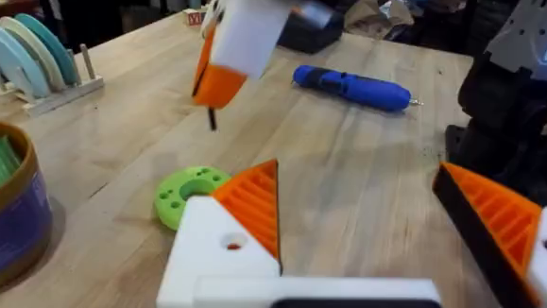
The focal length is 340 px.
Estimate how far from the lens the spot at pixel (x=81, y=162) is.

0.429 m from the camera.

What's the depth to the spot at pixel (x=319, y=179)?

That's 0.435 m.

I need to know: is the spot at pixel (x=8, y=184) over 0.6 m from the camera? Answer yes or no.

No.

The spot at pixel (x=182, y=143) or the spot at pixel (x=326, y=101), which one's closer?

That would be the spot at pixel (x=182, y=143).

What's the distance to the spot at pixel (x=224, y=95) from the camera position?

I'd say 0.232 m.

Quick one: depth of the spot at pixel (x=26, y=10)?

Depth: 1.296 m.

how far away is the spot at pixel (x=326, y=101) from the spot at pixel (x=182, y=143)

approx 0.263 m

